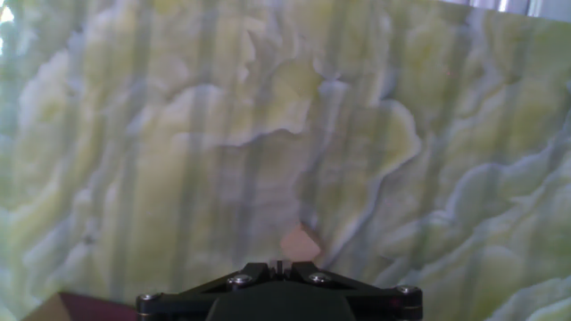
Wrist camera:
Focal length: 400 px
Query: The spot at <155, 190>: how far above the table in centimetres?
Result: 0.0 centimeters.
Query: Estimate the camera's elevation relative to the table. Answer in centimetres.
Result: 26.4 centimeters.
